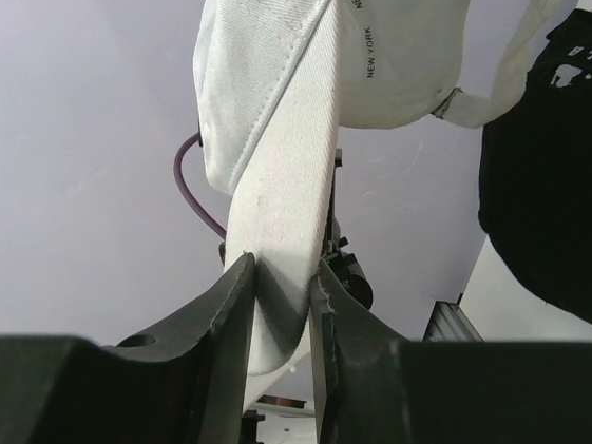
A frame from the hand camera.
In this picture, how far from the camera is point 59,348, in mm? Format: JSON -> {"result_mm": 36}
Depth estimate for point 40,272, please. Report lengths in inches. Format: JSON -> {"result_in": 30.1}
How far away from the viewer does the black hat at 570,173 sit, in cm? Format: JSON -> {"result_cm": 21.6}
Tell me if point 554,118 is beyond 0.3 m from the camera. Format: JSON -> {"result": false}
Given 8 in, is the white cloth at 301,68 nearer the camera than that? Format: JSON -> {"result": true}
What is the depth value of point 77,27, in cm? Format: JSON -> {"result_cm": 61.4}
